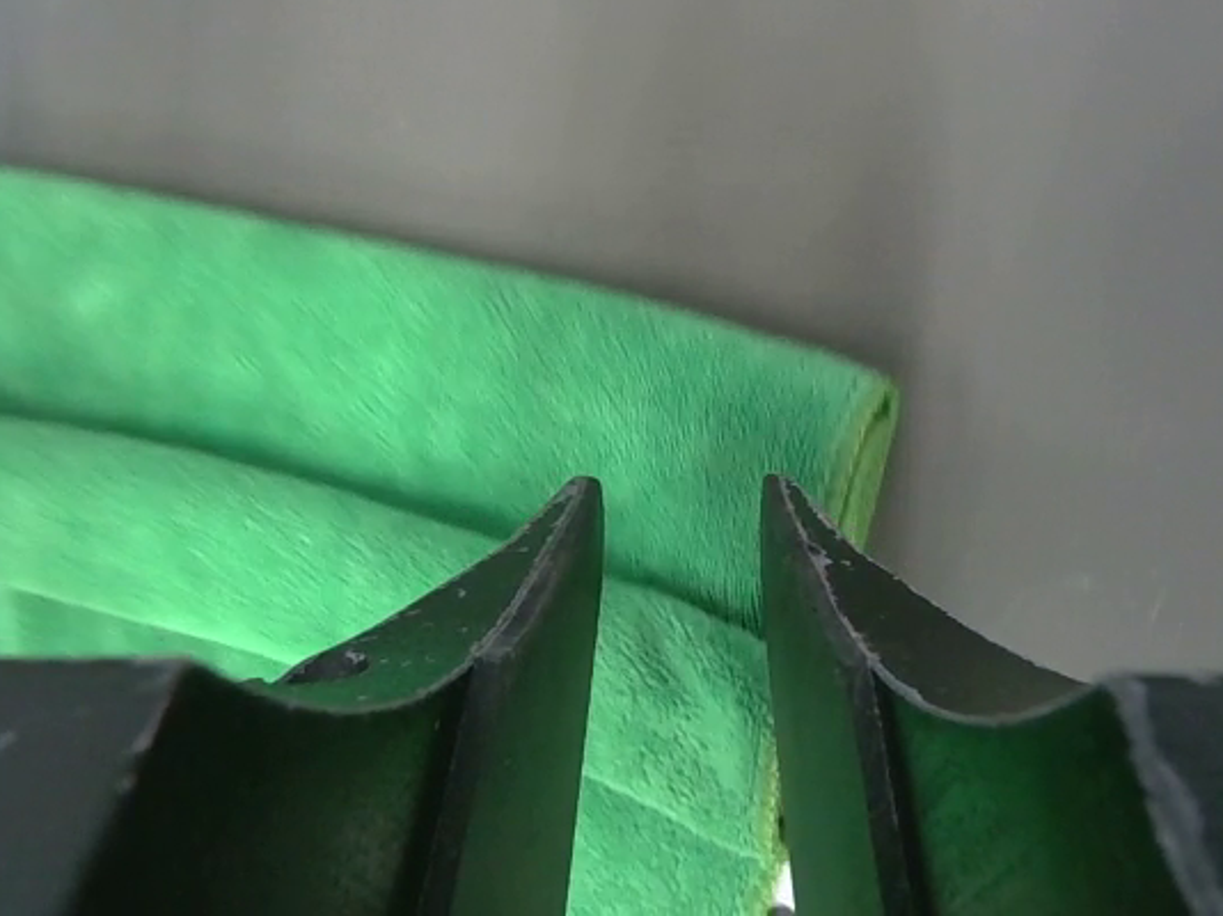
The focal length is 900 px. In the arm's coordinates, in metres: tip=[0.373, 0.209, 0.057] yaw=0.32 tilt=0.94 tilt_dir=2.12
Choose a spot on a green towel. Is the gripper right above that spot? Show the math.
Green towel: at (253, 429)
Going straight down, the gripper lands at: (714, 484)
Offset right in the image: about -0.108 m
Offset up in the image: about 0.008 m
Image right, in the arm's axes = (cos(yaw), sin(yaw)) = (cos(0.32), sin(0.32)) = (0.949, 0.315)
Image up, in the arm's axes = (-sin(yaw), cos(yaw)) = (-0.315, 0.949)
Move = offset right * image right + offset up * image up = -0.108 * (0.949, 0.315) + 0.008 * (-0.315, 0.949) = (-0.105, -0.026) m
Target = tip + move = (0.373, 0.209) + (-0.105, -0.026) = (0.268, 0.183) m
Length of the move = sqrt((-0.105)^2 + (-0.026)^2) = 0.108 m
Lined up (within 0.02 m)? 0.108 >= 0.02, so no
